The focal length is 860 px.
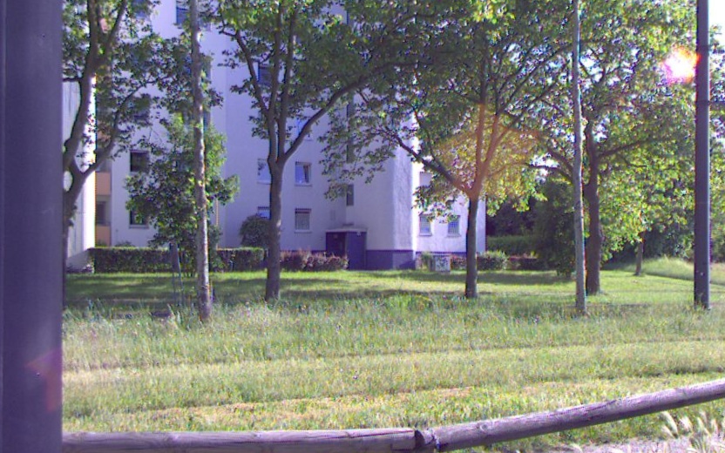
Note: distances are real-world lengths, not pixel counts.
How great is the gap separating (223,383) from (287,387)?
24.8 inches

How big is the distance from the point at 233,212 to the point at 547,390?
42693 millimetres

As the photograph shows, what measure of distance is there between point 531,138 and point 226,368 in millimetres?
26632

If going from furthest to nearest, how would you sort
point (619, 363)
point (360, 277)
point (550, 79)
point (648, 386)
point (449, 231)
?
point (449, 231), point (360, 277), point (550, 79), point (619, 363), point (648, 386)

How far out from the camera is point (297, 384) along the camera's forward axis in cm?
852

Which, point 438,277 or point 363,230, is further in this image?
point 363,230

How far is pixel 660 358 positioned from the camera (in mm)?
10878

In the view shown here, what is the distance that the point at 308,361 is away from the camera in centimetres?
974

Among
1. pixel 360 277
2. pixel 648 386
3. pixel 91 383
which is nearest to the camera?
pixel 91 383

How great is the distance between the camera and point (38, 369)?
9409 millimetres

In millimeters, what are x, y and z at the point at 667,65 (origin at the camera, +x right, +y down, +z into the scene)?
(10308, -5215, 29635)

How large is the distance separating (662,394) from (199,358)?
541 centimetres

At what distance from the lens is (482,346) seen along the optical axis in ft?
40.7

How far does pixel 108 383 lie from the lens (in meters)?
8.04

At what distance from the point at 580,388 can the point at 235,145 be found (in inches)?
1700

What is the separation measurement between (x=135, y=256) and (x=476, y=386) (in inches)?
1376

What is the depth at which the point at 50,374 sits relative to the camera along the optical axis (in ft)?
30.0

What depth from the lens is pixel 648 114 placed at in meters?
29.5

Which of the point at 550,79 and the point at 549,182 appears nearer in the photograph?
the point at 550,79

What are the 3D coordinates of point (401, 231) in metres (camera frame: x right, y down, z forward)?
(2.31, 0.32, 52.42)

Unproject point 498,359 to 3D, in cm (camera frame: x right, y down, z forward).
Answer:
(158, 151, 1012)

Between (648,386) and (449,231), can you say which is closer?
(648,386)

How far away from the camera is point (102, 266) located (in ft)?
119
